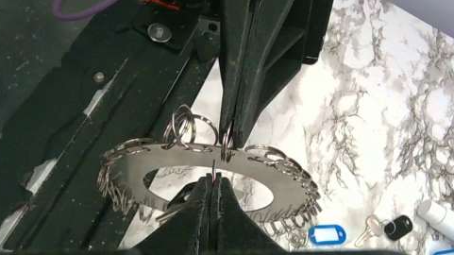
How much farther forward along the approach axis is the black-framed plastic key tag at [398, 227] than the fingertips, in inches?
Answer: 5.0 inches
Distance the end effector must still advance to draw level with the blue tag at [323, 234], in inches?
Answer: 4.1 inches
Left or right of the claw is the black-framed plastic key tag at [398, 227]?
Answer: Right
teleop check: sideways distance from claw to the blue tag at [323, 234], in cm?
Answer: Right 11.2 centimeters
